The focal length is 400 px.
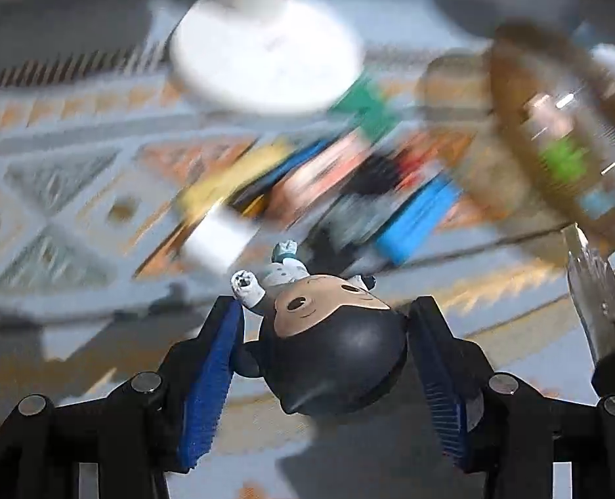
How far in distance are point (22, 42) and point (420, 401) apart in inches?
16.79

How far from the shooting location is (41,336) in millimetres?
194

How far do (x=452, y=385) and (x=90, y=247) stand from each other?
21.6 centimetres

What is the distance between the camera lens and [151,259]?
0.229 metres

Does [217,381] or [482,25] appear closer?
[217,381]

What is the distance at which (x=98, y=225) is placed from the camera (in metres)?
0.227

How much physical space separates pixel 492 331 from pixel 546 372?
2.43 inches

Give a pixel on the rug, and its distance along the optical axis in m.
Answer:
[19, 191], 0.220 m

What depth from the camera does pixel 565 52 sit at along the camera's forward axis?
1.185 ft

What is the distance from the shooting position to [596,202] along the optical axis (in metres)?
0.342

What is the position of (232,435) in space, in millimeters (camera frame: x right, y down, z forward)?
(-41, 103, 202)

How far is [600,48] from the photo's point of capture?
0.404 m

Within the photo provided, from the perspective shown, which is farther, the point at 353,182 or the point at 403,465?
the point at 353,182

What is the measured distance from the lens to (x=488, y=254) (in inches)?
11.31

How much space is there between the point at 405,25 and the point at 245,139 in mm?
244

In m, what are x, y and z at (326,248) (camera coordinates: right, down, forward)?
(0.012, -0.001, 0.258)

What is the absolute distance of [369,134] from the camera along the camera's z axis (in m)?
0.299

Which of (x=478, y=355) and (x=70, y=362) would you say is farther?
(x=70, y=362)

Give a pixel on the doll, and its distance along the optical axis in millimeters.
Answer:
(334, 348), 102 millimeters
